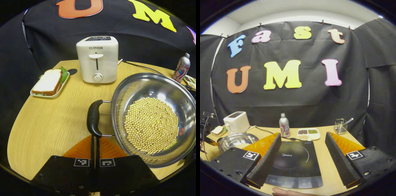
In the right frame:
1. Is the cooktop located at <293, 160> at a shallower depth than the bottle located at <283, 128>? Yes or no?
Yes.
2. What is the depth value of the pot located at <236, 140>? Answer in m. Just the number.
0.387
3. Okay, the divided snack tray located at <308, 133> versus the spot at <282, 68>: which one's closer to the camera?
divided snack tray located at <308, 133>
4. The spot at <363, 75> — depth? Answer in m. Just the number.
0.691
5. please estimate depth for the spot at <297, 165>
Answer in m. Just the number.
0.253
